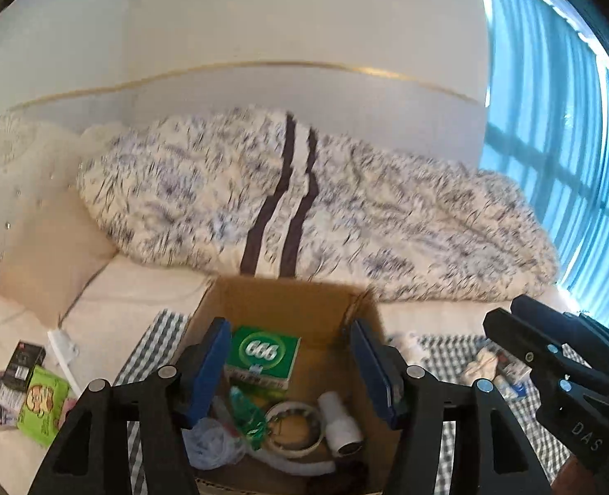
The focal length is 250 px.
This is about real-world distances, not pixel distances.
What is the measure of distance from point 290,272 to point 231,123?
1.789 ft

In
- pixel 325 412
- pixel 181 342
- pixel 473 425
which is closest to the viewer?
pixel 473 425

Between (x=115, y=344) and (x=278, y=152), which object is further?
(x=278, y=152)

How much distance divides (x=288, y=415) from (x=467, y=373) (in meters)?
0.322

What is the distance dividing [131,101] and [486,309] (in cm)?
182.9

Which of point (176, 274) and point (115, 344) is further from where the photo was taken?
point (176, 274)

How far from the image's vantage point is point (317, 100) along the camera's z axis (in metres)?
1.044

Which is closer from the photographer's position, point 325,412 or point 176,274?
point 325,412

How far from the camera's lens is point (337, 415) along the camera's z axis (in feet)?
0.911

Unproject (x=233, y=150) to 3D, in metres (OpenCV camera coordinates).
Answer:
(-0.209, -0.295, 0.707)

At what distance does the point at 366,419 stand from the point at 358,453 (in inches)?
1.89

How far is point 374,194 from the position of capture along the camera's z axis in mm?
770

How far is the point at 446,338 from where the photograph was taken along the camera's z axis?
0.436 metres

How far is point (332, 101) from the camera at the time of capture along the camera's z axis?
1044mm

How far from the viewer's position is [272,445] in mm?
254

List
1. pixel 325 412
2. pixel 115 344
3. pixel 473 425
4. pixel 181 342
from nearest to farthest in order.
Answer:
pixel 473 425 < pixel 181 342 < pixel 325 412 < pixel 115 344

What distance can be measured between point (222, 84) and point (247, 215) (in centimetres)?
85.8

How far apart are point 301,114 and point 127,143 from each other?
77.8cm

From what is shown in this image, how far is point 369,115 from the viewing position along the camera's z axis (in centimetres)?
106.4

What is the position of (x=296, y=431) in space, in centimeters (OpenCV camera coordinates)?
(-0.8, 25.3, 28.5)

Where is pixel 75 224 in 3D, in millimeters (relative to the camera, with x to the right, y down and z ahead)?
(-638, -74, 493)

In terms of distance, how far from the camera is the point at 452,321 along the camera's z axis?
48.7 centimetres

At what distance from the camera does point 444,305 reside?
1.747ft
